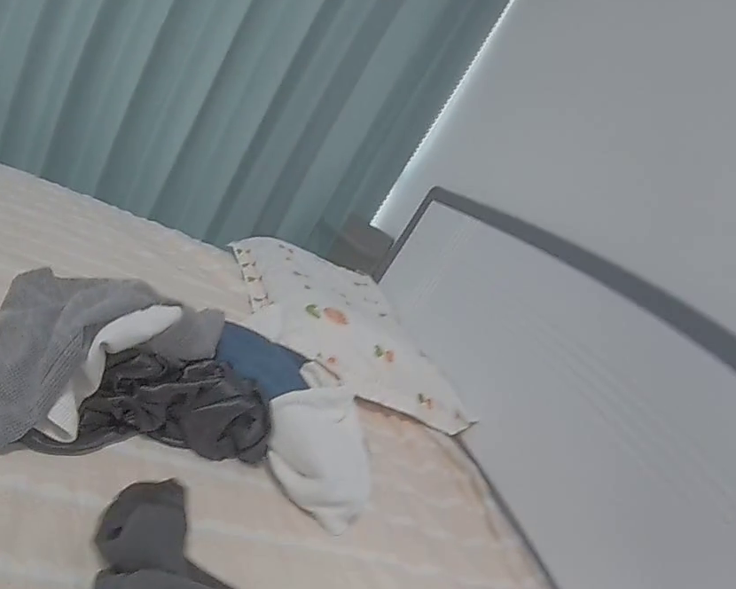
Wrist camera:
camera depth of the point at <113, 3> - 1.21m
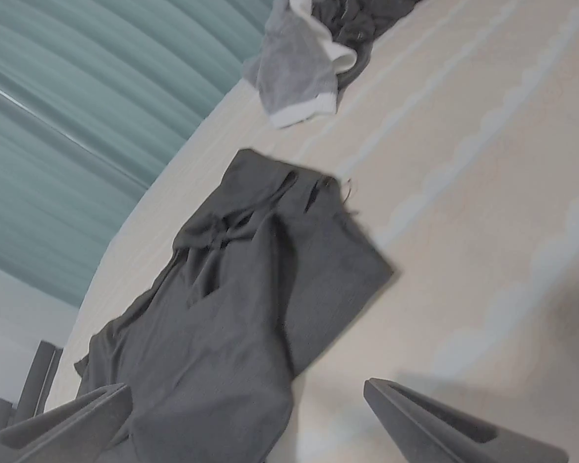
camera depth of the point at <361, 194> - 0.18m
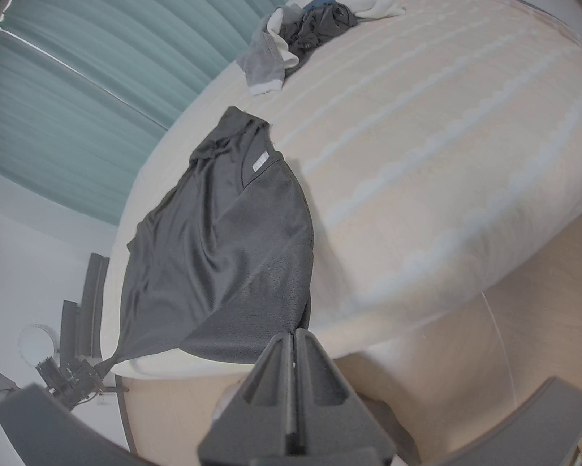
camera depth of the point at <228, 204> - 0.27m
